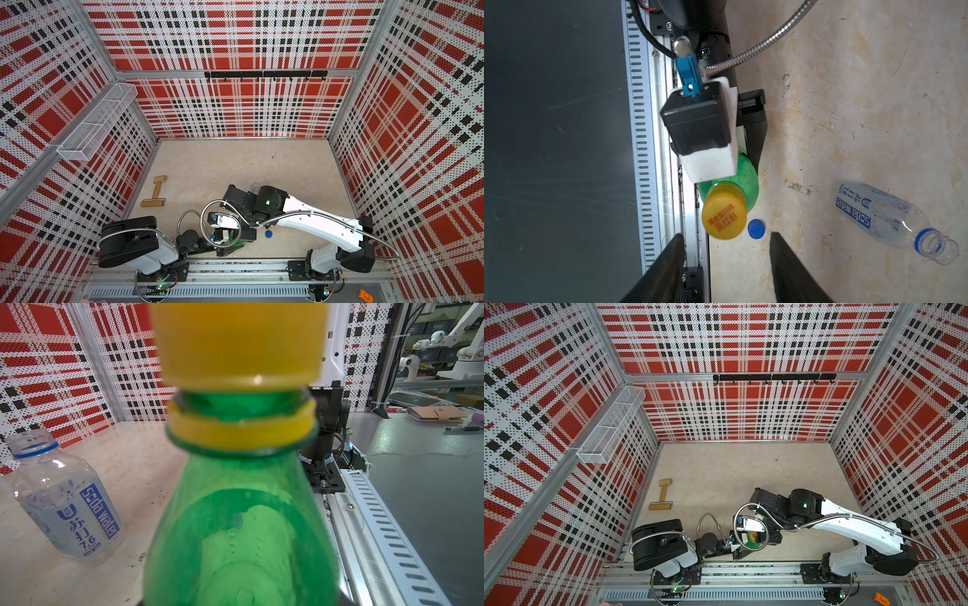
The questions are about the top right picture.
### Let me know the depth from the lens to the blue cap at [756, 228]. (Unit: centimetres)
32.8 centimetres.

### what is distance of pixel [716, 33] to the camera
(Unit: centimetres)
15.8 centimetres.

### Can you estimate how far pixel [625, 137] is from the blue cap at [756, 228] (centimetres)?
29.7 centimetres.

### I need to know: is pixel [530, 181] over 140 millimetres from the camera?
Yep.

